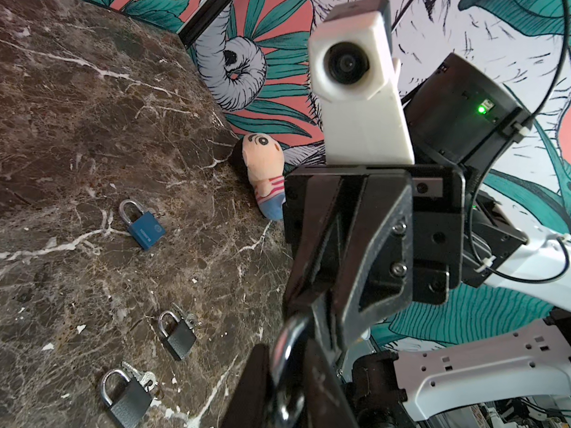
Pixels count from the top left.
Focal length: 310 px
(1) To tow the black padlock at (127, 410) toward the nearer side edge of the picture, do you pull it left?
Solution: yes
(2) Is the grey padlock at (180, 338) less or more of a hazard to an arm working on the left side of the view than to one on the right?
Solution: more
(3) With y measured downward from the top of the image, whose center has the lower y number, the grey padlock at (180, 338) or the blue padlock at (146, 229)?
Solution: the blue padlock
